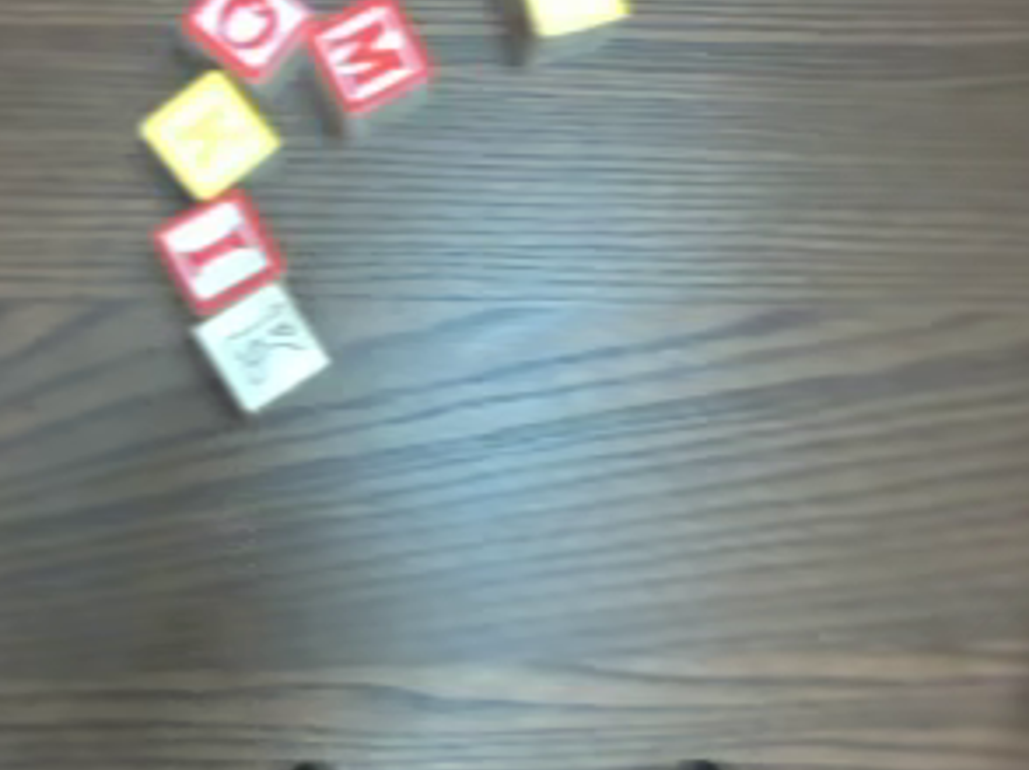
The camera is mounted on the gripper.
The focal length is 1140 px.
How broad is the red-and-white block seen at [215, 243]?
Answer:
The real-world width of the red-and-white block seen at [215, 243] is close to 3.0 centimeters.
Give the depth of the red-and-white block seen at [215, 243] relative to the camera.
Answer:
The camera sees the red-and-white block seen at [215, 243] at a depth of 34.1 centimeters.
